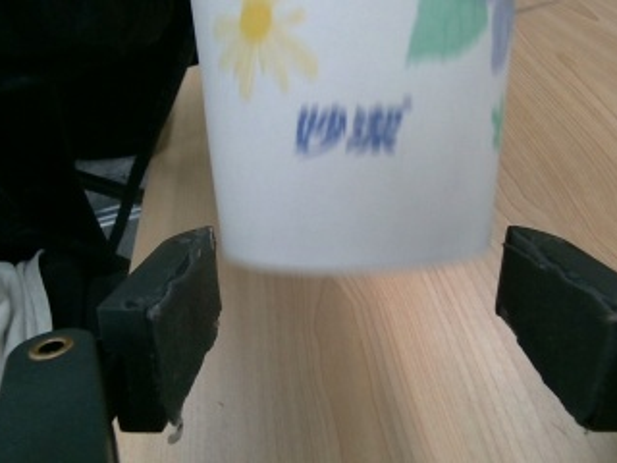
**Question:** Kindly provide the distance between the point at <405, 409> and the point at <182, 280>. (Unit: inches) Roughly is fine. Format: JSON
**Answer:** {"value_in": 6}

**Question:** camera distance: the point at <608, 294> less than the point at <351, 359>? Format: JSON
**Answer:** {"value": true}

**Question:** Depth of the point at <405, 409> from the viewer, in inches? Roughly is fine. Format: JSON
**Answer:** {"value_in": 7}

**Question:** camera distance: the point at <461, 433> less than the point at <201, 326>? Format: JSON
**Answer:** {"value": false}

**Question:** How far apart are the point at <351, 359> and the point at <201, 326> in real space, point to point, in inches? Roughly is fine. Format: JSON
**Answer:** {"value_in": 5}

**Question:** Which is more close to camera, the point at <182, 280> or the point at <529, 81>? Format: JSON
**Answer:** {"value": "point at <182, 280>"}

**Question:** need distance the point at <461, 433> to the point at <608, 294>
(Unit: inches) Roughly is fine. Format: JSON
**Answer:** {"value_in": 5}

